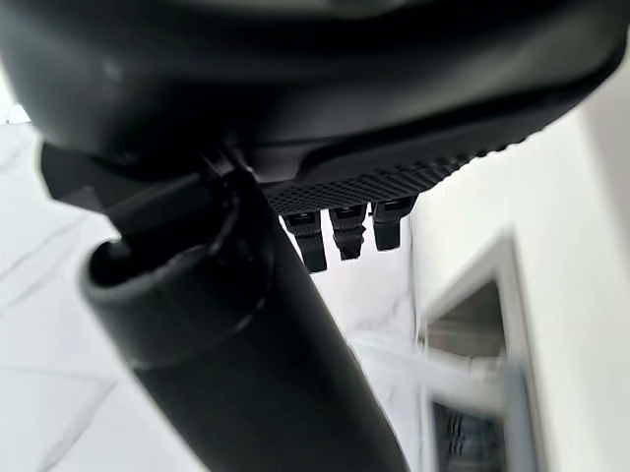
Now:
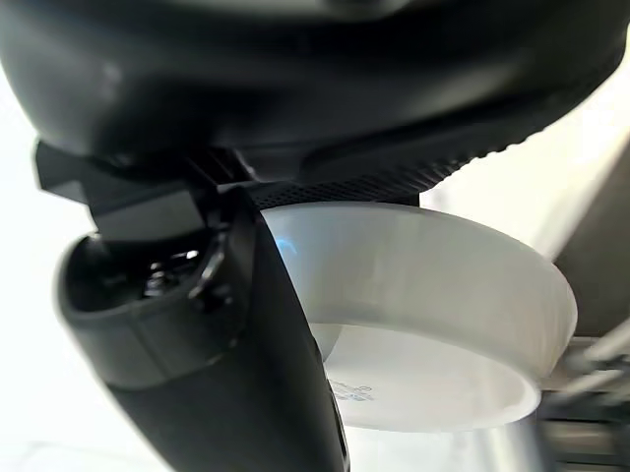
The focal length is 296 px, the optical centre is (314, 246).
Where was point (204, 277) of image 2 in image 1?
moved
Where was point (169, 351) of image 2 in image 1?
moved
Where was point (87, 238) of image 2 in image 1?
on the gripper
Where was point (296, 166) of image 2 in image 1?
on the gripper
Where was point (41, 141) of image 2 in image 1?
on the gripper
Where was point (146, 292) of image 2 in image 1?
on the gripper
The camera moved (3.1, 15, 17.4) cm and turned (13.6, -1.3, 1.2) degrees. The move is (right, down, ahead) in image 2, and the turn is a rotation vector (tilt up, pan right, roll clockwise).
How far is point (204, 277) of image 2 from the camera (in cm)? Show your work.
In image 1: it moved, so can't triangulate
Estimated depth ≈ 4.9 cm
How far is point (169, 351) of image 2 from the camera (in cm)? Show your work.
In image 1: it moved, so can't triangulate
Estimated depth ≈ 5.0 cm
